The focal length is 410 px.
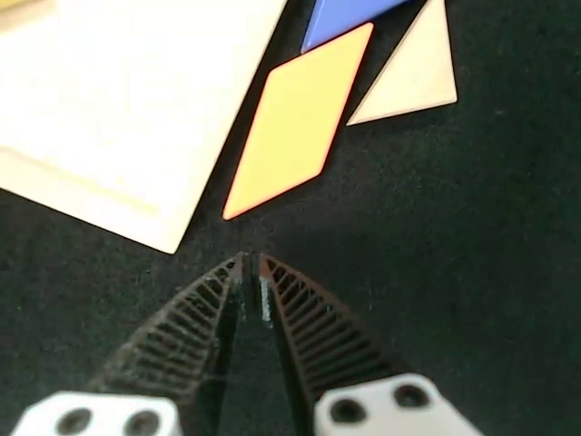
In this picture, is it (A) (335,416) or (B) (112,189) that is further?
(B) (112,189)

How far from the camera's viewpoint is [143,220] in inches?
5.31

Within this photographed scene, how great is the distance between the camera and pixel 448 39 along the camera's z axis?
13.6cm

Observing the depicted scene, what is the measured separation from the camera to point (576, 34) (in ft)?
0.472

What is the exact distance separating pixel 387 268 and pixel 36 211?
122 mm

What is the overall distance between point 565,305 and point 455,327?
0.046m

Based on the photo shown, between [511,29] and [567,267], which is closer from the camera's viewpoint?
[511,29]

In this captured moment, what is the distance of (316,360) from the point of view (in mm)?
89

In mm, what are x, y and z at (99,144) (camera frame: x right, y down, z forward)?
(-59, -21, 131)

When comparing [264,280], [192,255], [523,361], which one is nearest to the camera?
[264,280]

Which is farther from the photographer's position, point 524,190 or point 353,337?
point 524,190

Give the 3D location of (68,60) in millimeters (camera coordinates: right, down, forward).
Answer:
(-66, -46, 126)

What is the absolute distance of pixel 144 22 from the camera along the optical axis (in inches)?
4.95

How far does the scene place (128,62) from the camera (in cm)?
12.7

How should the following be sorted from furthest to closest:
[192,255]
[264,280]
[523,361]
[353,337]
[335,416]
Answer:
[523,361] > [192,255] > [264,280] > [353,337] > [335,416]

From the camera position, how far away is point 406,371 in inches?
3.32

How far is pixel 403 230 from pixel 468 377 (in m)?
0.069

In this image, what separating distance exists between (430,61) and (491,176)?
4.8cm

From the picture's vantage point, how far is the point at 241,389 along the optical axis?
0.155 metres

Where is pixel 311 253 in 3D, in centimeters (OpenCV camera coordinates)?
(1.0, 1.5, 14.8)

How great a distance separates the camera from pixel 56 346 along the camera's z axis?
14.4cm

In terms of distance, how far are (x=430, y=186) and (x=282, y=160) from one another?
5.5 cm
